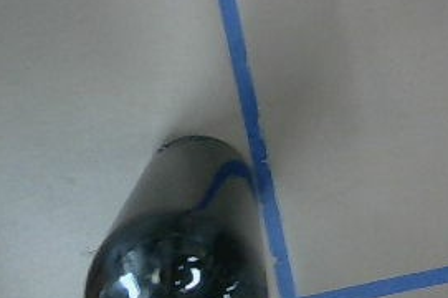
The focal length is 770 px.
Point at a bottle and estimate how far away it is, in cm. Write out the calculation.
Position in the image: (177, 287)
Edges: (85, 294), (266, 294)
Size in the image = 266 − 85 = 181 px
Actual size ≈ 6.9 cm
Distance = focal length × actual size / size in the image = 770 × 6.9 / 181 = 29.4 cm
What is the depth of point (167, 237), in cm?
29.3
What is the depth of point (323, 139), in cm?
44.2
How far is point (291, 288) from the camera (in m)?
0.454
